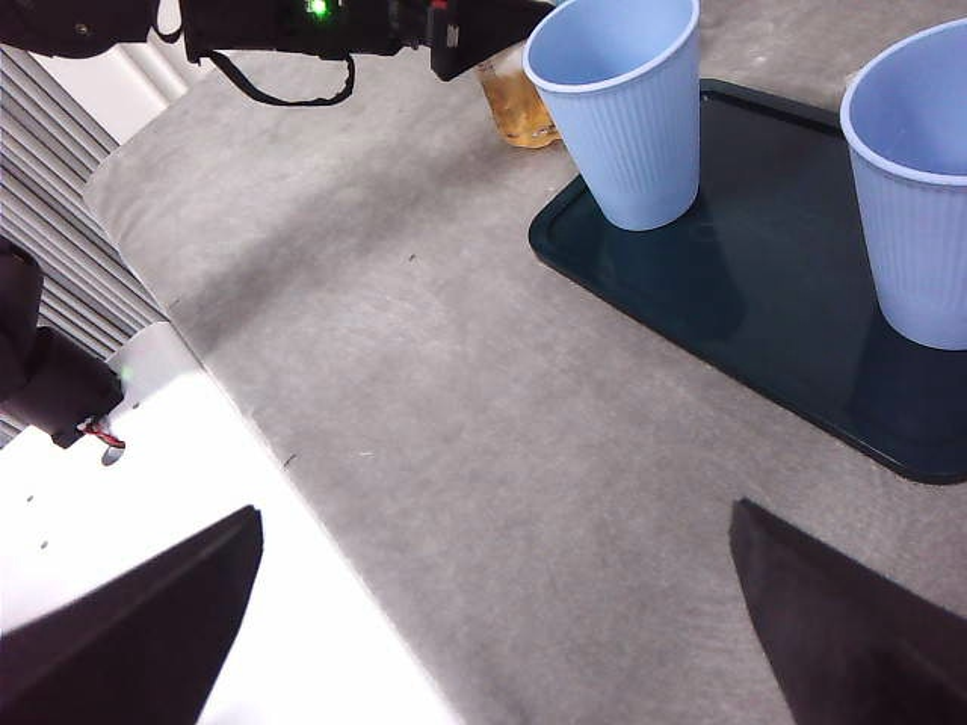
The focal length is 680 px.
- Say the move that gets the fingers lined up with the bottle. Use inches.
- right 0.8 inches and up 2.1 inches
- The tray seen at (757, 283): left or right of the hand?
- right
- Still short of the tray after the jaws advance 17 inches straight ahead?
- no
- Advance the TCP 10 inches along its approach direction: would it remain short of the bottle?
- yes
